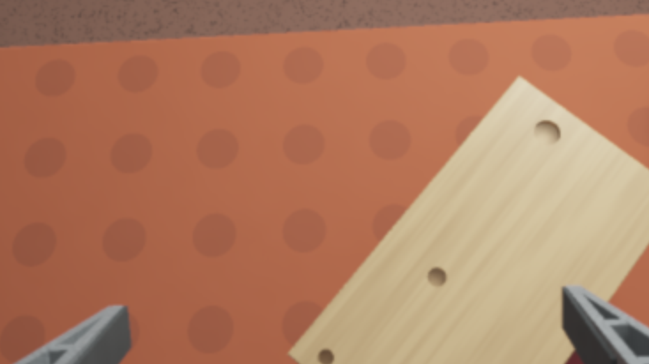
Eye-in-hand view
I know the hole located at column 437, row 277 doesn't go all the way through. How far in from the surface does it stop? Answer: 0.4 cm
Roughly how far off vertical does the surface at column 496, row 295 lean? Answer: 90°
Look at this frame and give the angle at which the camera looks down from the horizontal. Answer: 75°
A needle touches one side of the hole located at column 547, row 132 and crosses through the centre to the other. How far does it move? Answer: 1.1 cm
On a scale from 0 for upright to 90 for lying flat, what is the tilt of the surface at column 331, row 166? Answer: 90°
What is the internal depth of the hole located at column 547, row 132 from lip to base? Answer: 0.4 cm
